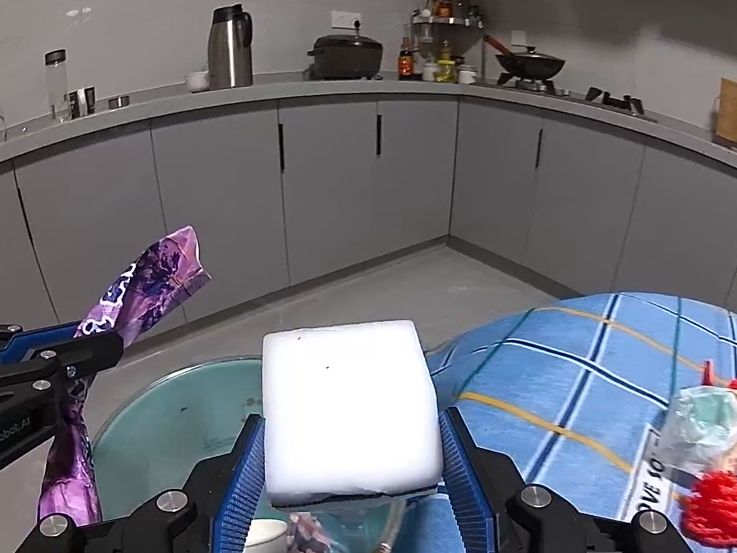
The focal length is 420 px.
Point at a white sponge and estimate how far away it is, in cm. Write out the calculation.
Position in the image: (351, 407)
Opposite edges: (265, 419), (437, 404)
Apparent span = sqrt((437 - 265)^2 + (419 - 404)^2) = 173 px
True span ≈ 5.1 cm
Depth = focal length * true span / apparent span = 420 * 5.1 / 173 = 12.4 cm
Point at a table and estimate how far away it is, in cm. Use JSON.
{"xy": [590, 414], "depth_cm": 24.4}
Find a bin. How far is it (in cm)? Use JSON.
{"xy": [132, 427], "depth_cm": 28.5}
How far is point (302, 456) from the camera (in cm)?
11.0
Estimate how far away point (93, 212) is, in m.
0.933
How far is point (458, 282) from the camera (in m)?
1.660
